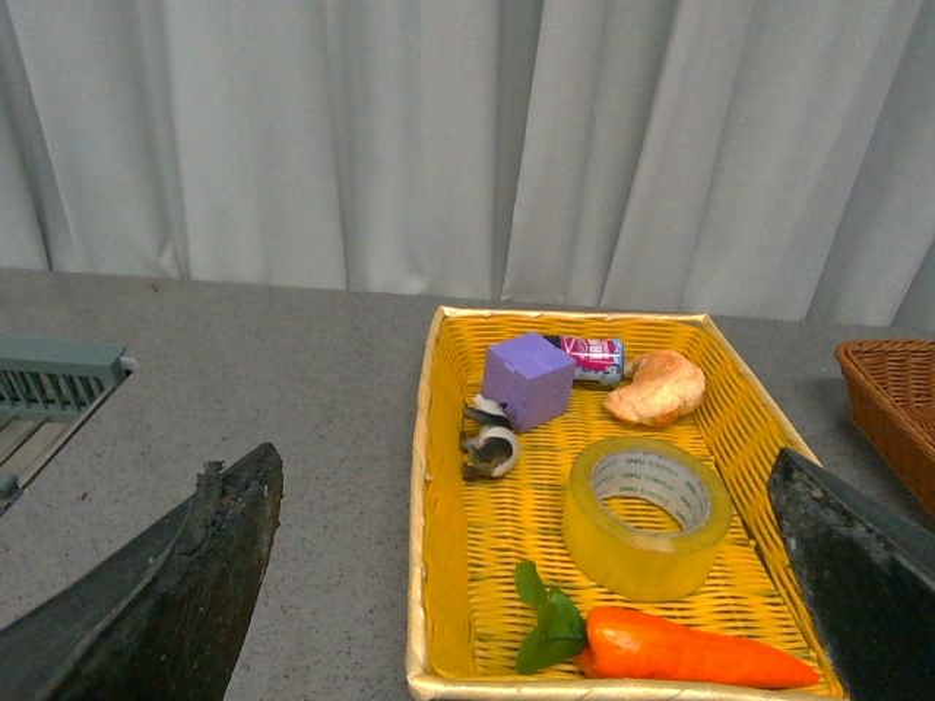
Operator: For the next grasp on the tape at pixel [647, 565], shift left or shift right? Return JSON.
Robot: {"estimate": "right"}
